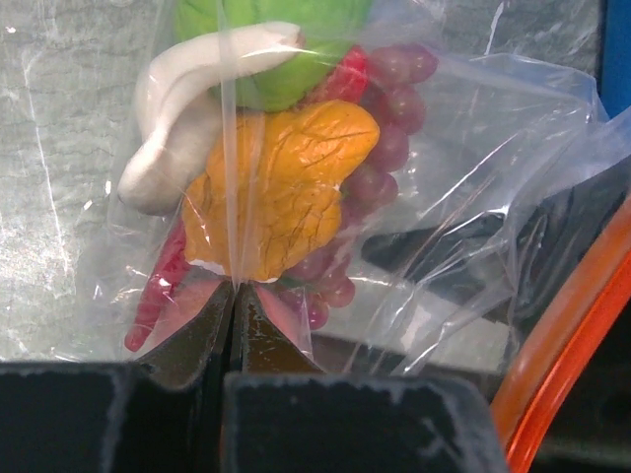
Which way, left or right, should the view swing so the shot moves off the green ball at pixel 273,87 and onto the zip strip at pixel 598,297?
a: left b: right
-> b
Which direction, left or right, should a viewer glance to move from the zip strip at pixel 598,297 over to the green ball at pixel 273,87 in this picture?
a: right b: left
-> b
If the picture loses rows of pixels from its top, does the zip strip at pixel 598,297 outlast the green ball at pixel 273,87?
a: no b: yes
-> b
